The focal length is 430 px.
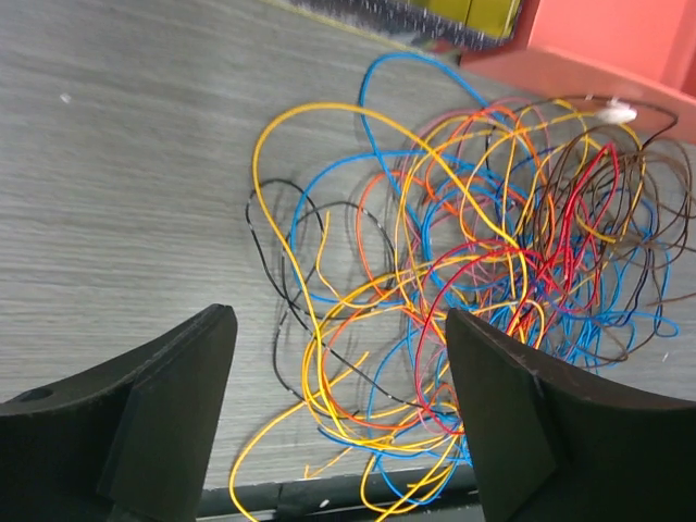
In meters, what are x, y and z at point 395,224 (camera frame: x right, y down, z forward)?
(0.028, -0.023, 0.257)

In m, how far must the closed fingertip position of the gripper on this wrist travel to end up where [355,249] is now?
0.107

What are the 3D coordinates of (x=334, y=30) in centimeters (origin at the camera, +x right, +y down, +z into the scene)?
(-0.7, -11.8, 21.5)

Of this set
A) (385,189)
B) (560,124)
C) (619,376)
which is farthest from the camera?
(619,376)

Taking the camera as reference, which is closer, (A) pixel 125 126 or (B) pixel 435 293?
(A) pixel 125 126

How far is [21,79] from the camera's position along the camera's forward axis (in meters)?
0.179

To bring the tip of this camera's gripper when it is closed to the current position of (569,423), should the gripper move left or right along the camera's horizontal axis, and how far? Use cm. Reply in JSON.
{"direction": "right", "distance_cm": 3.8}

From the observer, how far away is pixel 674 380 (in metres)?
0.402

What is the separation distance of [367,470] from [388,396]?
61mm

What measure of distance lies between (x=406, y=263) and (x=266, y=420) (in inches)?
5.13

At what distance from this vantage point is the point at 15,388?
0.212 metres

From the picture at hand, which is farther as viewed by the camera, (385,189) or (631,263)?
(631,263)

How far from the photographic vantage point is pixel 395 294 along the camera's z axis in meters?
0.268

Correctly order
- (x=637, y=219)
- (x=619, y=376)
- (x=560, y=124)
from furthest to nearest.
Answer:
(x=619, y=376) > (x=637, y=219) > (x=560, y=124)

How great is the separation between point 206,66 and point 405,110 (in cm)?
10.7

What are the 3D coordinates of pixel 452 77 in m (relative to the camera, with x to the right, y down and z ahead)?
(0.059, -0.106, 0.243)

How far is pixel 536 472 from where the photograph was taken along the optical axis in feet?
0.257

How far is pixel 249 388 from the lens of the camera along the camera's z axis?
0.255 m

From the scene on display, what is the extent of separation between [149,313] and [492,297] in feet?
0.703

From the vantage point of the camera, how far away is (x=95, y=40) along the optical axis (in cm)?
18.4

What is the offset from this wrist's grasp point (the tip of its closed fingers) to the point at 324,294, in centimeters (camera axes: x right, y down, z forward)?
(-1.1, 0.0, 10.5)

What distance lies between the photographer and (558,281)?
304mm

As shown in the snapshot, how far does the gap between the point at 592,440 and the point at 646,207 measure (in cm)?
33.3

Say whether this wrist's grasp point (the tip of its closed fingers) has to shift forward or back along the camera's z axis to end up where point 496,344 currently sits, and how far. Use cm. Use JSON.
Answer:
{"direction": "back", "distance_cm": 4.6}

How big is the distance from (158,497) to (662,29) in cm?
37.6

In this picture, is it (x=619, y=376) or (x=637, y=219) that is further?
(x=619, y=376)

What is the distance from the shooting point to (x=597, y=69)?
19.5cm
